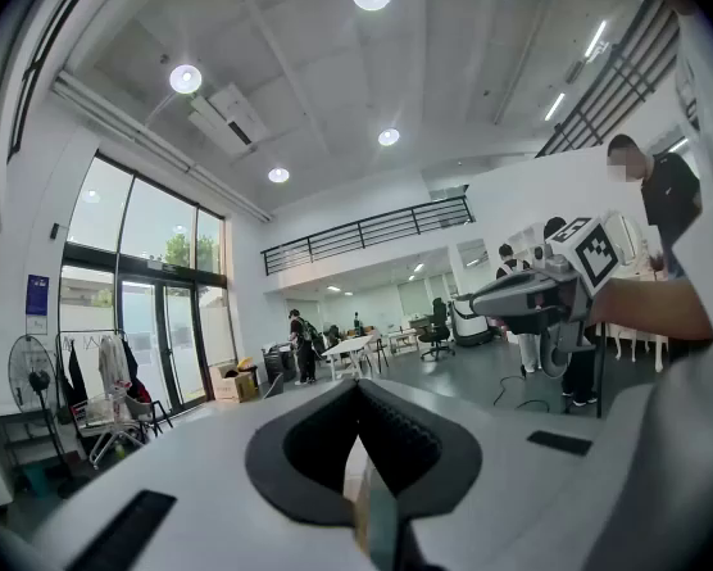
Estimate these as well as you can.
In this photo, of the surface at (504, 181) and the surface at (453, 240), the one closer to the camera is the surface at (504, 181).
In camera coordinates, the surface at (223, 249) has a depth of 4.46 m.
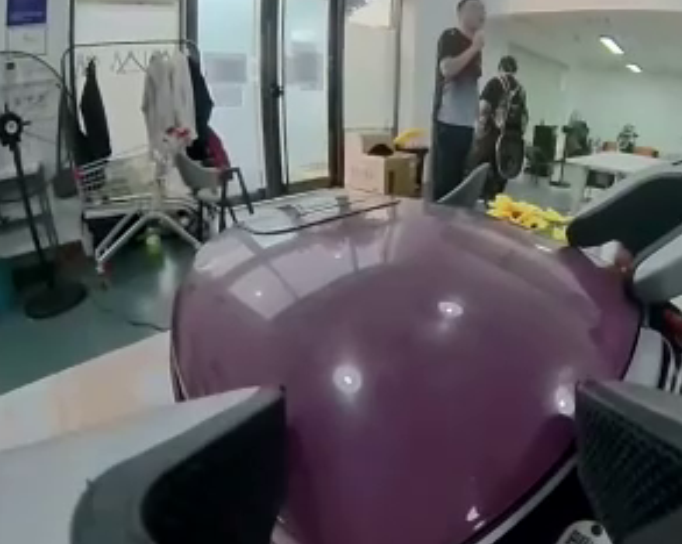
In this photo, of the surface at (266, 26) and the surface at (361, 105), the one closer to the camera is the surface at (266, 26).
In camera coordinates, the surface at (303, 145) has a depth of 3.81 m.
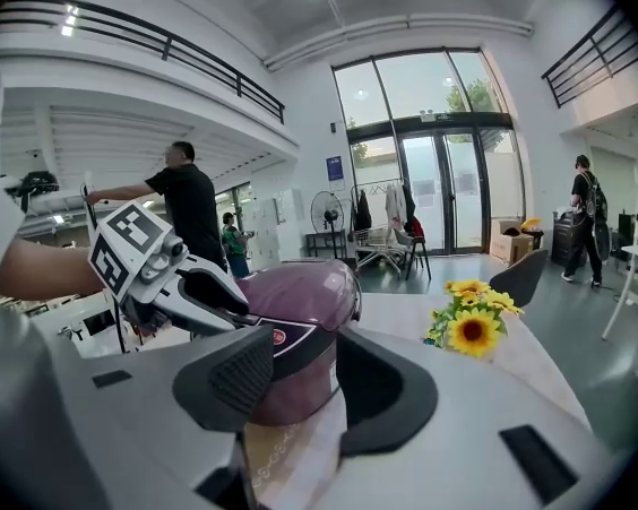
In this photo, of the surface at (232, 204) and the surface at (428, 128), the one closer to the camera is the surface at (428, 128).
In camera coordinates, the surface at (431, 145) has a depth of 2.58 m.
